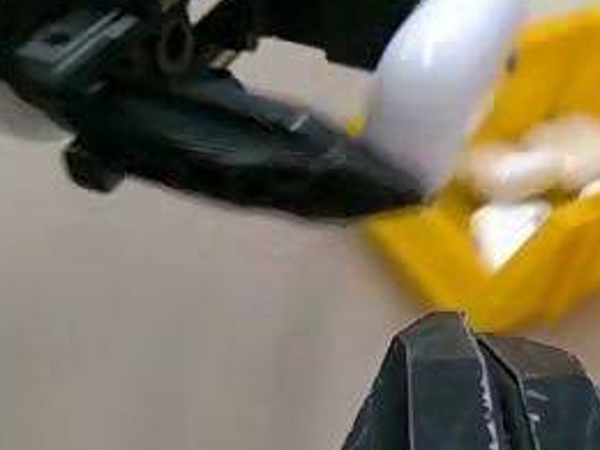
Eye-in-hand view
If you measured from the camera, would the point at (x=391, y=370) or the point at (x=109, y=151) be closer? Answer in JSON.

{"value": "point at (x=391, y=370)"}

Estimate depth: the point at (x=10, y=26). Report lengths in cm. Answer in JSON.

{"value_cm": 22.5}

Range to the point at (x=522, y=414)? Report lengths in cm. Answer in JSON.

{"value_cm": 7.0}

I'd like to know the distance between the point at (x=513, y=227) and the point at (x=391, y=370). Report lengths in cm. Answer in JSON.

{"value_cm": 33.3}

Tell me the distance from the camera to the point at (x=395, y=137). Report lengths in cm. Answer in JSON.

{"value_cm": 20.9}

